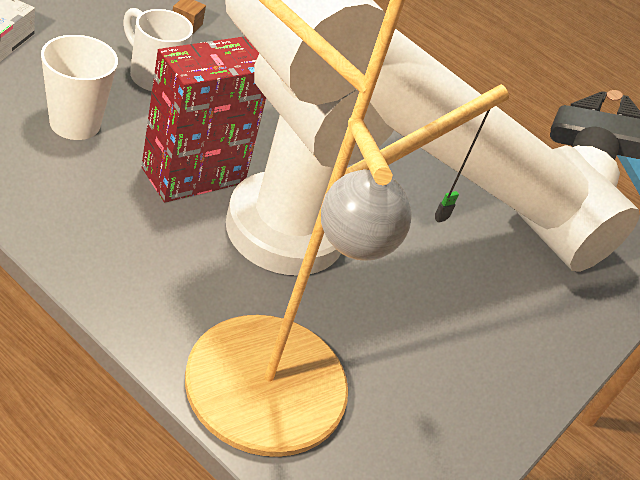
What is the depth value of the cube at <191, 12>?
approx. 123.0 cm
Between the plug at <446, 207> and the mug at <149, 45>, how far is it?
approx. 47.5 cm
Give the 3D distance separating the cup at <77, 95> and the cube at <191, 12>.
approx. 28.6 cm
